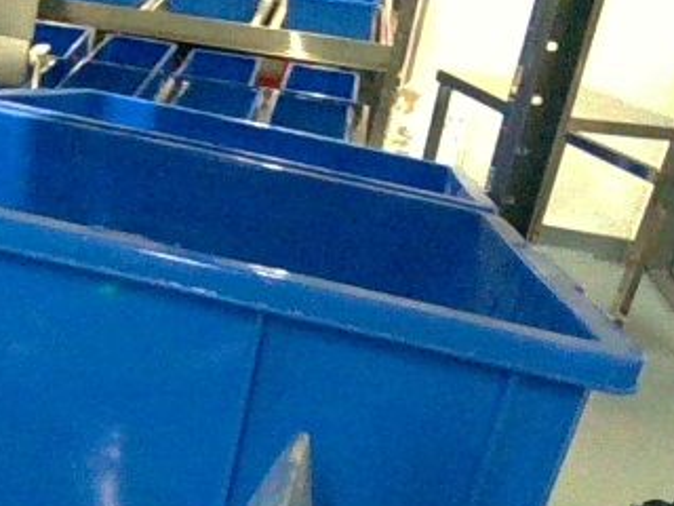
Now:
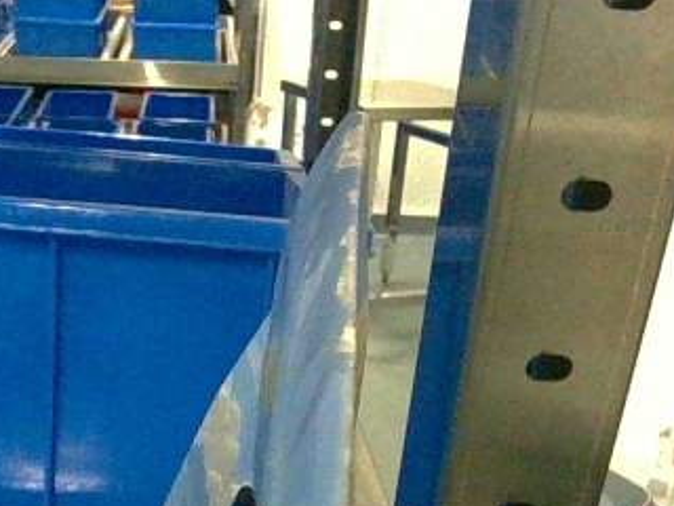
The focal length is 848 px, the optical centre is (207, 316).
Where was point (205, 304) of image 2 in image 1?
[420, 407]
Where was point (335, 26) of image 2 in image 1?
[552, 47]
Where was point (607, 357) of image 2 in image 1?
out of view
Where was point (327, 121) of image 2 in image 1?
[522, 150]
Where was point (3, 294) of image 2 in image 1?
[190, 360]
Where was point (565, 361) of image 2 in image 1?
out of view
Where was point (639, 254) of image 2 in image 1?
out of view
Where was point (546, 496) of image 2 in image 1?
out of view
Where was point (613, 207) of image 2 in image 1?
out of view
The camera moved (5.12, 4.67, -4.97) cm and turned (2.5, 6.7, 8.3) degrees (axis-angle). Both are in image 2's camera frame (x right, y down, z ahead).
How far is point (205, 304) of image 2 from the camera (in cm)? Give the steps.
Match in image 1: (420, 407)
Lens distortion: small
Corrected for the turn = (420, 407) rotated by (-2.5, -6.7, -8.3) degrees = (331, 418)
Shift in x = 331 − 205 = 126 px
Pixels from centre = 331 − 207 = 124 px
Depth = (focal length × move right − pixels from centre × move ahead) / shift = (848 × 5.12 − 124 × (-4.97)) / 126 = (4341.76 − (-616.28)) / 126 = 4958.04 / 126 = 39.3 cm
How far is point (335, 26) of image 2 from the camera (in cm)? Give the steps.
Match in image 1: (552, 47)
Lens distortion: small
Corrected for the turn = (552, 47) rotated by (-2.5, -6.7, -8.3) degrees = (401, 59)
Shift in x = 401 − 335 = 66 px
Pixels from centre = 401 − 207 = 194 px
Depth = (focal length × move right − pixels from centre × move ahead) / shift = (848 × 5.12 − 194 × (-4.97)) / 66 = (4341.76 − (-964.18)) / 66 = 5305.94 / 66 = 80.4 cm
